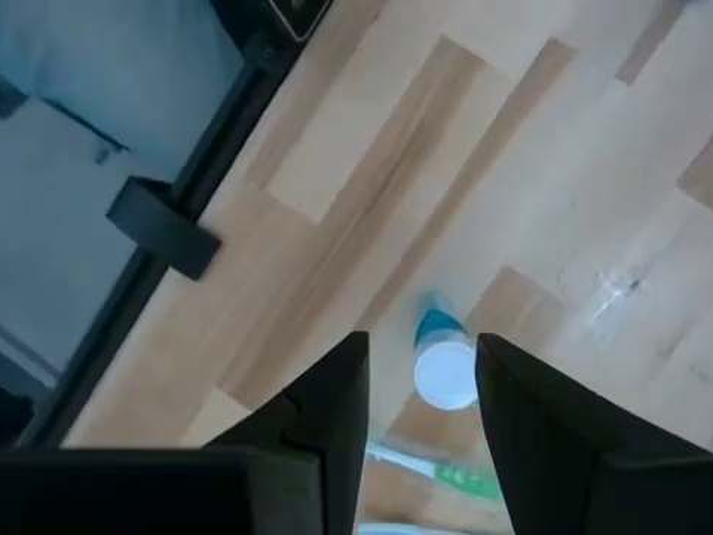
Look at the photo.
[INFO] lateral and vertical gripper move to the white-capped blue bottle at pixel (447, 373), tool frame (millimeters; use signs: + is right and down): +11, +27
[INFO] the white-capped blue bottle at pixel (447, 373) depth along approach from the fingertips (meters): 0.034
